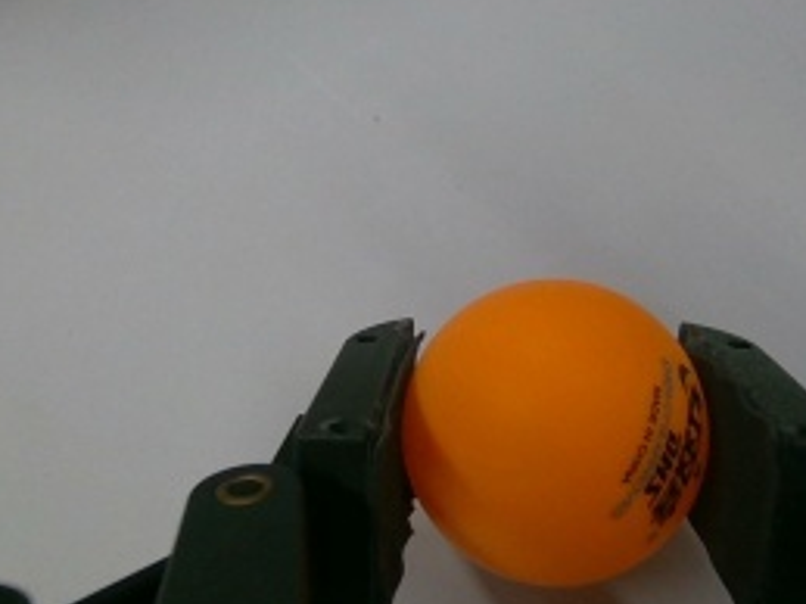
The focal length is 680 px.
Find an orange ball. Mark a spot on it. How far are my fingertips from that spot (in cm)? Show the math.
Where the fingertips would meet: pixel (531, 362), depth ≈ 11.2 cm
Orange ball: pixel (555, 421), depth ≈ 6.3 cm
Forward = object depth - fingertip depth = 6.3 - 11.2 = -4.9 cm
Right of the fingertips ≈ -0.2 cm
Down from the fingertips ≈ 0.3 cm
Total distance = √(forward² + right² + down²) = √((-4.9)² + (-0.2)² + 0.3²) = 4.9 cm
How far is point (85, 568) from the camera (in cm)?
11.7
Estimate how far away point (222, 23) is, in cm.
18.8
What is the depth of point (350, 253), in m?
0.146
